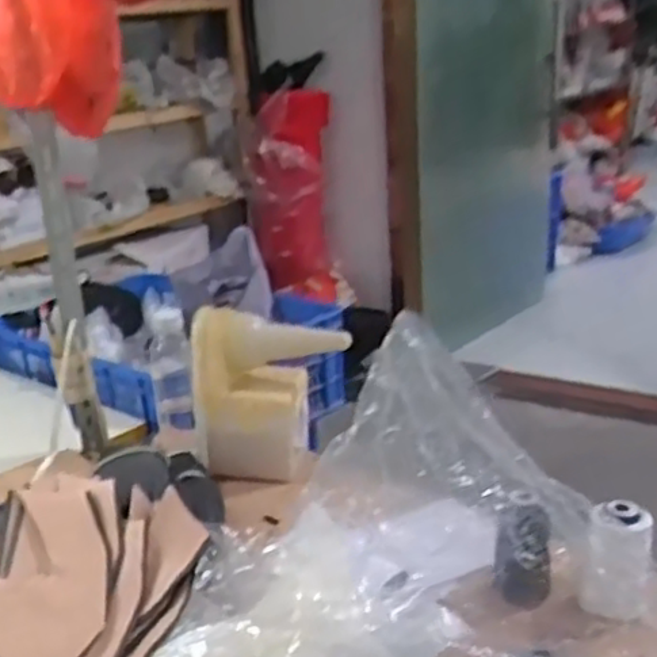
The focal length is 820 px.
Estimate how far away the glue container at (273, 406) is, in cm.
99.4
